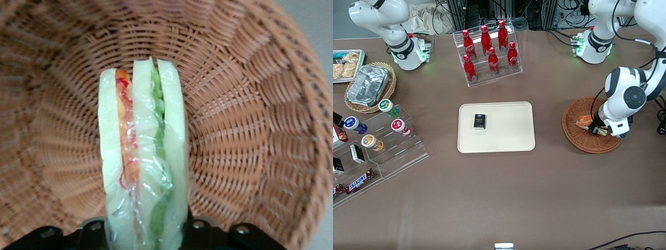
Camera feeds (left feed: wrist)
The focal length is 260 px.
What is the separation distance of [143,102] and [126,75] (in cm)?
2.1

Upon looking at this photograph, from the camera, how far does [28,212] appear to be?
9.83 inches

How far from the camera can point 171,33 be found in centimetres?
20.6

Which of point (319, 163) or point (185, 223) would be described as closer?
point (185, 223)

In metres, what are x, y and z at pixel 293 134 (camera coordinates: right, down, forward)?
(0.096, 0.007, 0.191)

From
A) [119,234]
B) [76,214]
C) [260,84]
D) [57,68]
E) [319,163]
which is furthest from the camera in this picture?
[76,214]

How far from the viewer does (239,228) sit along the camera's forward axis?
4.44 inches

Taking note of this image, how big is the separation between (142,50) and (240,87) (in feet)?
0.284

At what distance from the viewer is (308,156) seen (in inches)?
7.12

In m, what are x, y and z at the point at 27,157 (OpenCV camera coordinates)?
(-0.130, 0.031, 0.255)

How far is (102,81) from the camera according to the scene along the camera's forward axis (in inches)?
5.85

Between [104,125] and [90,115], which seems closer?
[104,125]

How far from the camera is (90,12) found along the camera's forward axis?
0.201 meters

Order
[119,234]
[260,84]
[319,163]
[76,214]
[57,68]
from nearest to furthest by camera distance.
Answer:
[119,234], [319,163], [260,84], [57,68], [76,214]

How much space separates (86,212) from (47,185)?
47 mm

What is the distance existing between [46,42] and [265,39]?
170mm

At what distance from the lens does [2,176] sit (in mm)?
239

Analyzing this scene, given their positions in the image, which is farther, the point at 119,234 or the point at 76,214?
the point at 76,214

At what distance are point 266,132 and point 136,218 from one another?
0.452 ft

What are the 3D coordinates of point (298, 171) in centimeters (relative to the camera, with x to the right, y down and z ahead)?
(10.0, 3.5, 19.1)

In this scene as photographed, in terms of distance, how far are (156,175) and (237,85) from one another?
117 mm

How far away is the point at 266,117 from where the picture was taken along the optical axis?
0.687ft

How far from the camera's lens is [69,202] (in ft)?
0.851
